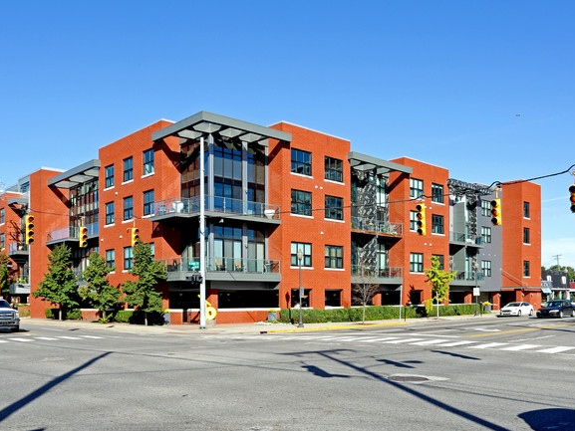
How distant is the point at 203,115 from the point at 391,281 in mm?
24617

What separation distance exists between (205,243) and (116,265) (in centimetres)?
1203

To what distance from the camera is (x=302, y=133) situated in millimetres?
46972

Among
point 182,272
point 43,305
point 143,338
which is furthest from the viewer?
point 43,305

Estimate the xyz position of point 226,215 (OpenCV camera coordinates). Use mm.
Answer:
(-4120, -1, 40579)

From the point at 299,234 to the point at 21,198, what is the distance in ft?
119

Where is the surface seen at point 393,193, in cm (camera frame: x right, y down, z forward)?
(1012, -210, 5772)

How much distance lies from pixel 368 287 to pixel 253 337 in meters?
19.0

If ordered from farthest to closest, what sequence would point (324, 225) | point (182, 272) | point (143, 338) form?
point (324, 225) → point (182, 272) → point (143, 338)

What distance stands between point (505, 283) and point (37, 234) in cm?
5441

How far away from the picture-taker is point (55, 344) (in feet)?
83.1

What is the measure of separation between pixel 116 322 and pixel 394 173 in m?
28.7

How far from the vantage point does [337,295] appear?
50567mm

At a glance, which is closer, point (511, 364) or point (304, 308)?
point (511, 364)

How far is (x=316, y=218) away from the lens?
4750 cm

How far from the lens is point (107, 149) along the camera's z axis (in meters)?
51.3

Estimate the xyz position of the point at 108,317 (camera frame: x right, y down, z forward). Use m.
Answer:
(-13.64, 7.73, 45.35)

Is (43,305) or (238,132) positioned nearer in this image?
(238,132)

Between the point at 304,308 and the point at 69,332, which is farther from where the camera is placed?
the point at 304,308

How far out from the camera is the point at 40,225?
59.6 m

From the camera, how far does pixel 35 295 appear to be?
4855cm

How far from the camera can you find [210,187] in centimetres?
4131

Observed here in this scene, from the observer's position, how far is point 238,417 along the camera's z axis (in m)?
9.70
